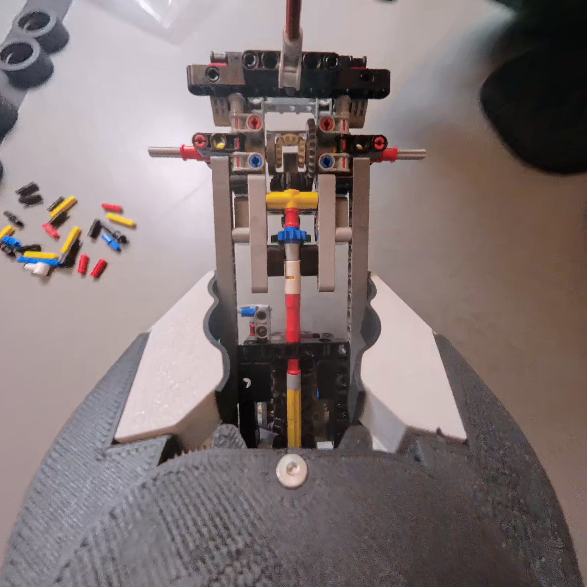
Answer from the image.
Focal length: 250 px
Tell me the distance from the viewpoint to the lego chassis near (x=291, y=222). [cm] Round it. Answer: 12cm
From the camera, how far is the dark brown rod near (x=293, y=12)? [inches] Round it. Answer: 3in
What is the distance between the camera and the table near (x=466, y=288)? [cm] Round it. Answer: 20cm
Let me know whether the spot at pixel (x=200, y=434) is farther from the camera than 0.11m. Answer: nope
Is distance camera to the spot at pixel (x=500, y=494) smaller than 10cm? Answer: yep
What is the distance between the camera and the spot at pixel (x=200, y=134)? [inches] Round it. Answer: 5in
